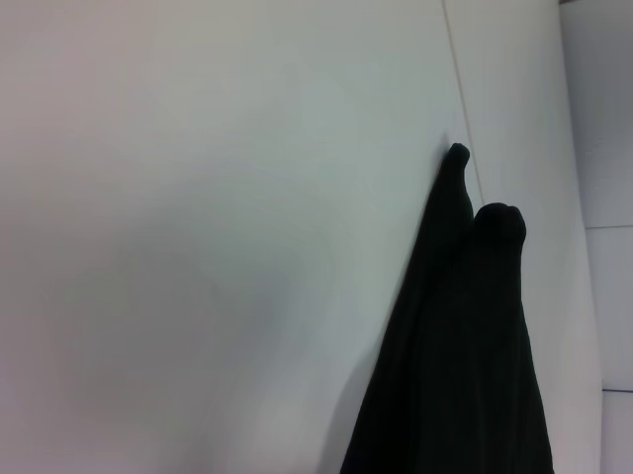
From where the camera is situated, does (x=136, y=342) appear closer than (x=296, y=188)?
Yes

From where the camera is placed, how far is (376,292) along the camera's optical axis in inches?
9.27

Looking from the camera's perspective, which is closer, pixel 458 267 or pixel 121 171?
pixel 121 171

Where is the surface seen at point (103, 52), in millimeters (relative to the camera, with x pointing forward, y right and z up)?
(119, -40, 37)

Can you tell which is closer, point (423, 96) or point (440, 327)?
point (440, 327)

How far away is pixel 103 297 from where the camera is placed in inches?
4.54

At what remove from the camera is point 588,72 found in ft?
2.855

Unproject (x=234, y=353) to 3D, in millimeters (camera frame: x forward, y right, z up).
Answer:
(152, -19, -28)

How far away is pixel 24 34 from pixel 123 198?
3.4cm

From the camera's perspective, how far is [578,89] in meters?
0.886

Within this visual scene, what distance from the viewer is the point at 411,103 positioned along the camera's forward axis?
28.6 cm

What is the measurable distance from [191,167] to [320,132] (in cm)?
7.0

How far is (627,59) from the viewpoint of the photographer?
33.25 inches

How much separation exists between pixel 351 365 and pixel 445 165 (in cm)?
14.7

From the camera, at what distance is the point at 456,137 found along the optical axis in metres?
0.354

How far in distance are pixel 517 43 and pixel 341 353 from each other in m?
0.436

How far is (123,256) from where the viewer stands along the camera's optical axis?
0.120 meters

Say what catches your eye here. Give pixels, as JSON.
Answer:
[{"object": "black shirt", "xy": [466, 346]}]
